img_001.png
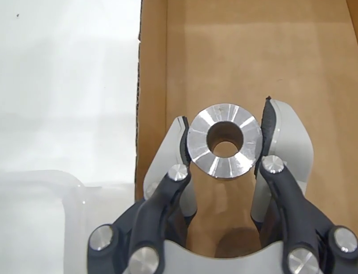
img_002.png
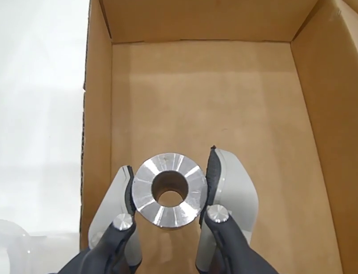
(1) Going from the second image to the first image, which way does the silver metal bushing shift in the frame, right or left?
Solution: right
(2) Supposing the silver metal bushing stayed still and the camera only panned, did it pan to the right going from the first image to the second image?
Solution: yes
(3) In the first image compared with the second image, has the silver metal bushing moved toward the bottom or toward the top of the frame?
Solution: toward the top
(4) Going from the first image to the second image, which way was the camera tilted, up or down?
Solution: up
